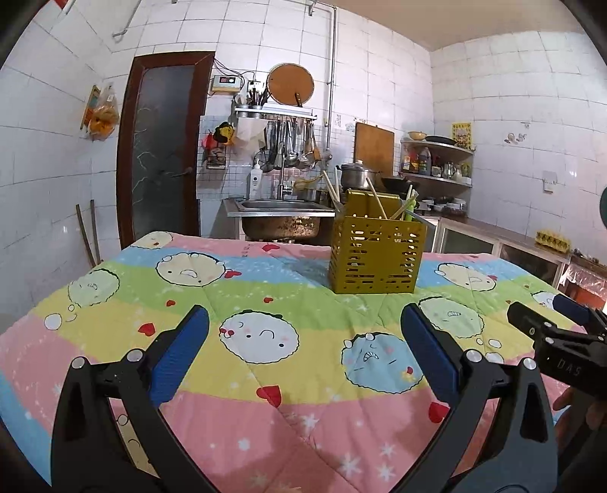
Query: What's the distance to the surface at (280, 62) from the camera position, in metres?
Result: Approximately 1.40 m.
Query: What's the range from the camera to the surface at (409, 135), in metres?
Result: Approximately 1.90 m.
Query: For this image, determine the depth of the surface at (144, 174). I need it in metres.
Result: Approximately 1.33 m.
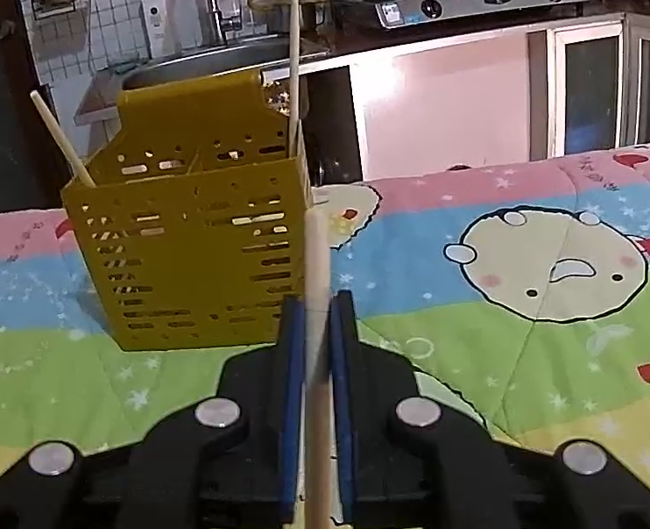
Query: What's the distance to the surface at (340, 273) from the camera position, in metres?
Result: Approximately 0.42 m.
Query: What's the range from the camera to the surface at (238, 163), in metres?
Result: Approximately 0.38 m.
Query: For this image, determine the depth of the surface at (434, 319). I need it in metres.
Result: Approximately 0.36 m.
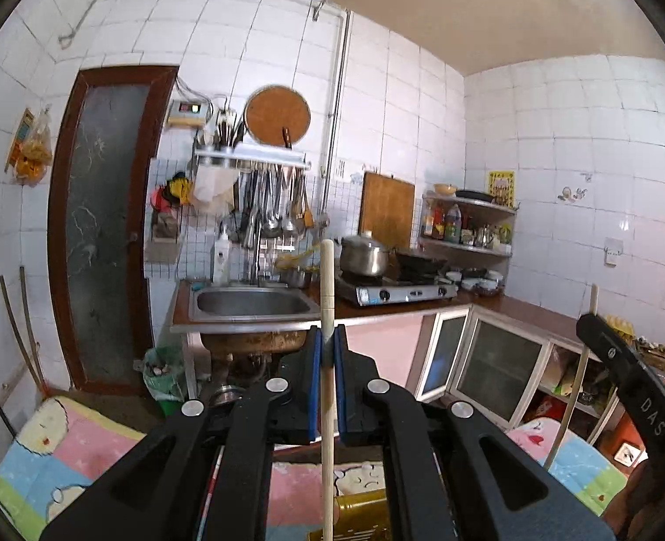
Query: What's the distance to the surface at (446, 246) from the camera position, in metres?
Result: Approximately 1.89 m.
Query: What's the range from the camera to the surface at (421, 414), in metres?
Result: Approximately 0.06 m.
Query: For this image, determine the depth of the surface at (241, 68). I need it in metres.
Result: Approximately 1.11 m.
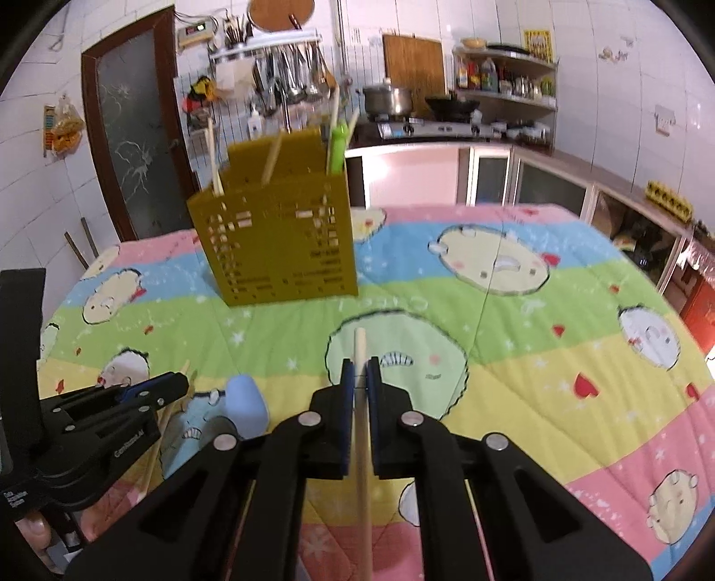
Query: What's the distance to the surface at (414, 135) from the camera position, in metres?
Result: Approximately 1.09 m.
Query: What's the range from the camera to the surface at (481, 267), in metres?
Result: Approximately 0.30 m.
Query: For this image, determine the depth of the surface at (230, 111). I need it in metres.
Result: Approximately 1.13 m.
